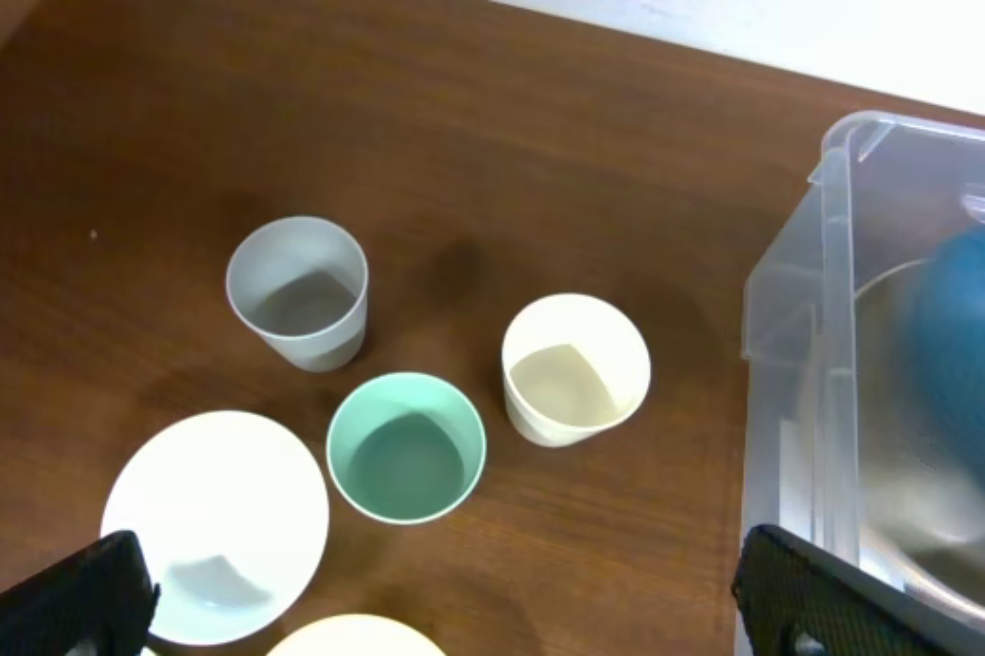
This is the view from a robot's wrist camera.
Operator: Estimate how far the white bowl at (217,495) sits to the left or right of the gripper tips. Give it in m.
Robot: 0.141 metres left
Operator: Along the viewing direction, how far away is the container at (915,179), in m?
Robot: approximately 0.336 metres
Operator: Which way to the green cup from the tool tip, left or right?
Robot: left
